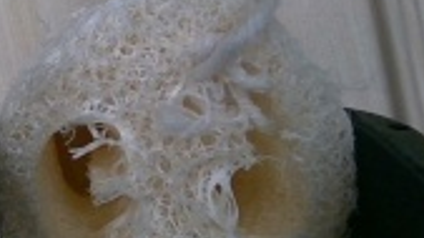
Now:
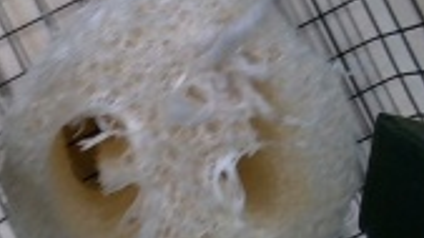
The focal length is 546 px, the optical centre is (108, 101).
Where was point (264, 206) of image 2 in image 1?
moved
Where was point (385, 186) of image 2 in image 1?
on the gripper
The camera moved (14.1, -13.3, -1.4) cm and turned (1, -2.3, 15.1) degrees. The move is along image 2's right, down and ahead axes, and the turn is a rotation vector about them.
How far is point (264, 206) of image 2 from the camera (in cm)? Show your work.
Match in image 1: it moved, so can't triangulate
Depth: about 9.4 cm
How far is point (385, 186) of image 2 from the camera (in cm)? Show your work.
Match in image 1: it moves with the camera, so can't triangulate
Depth: about 9.2 cm
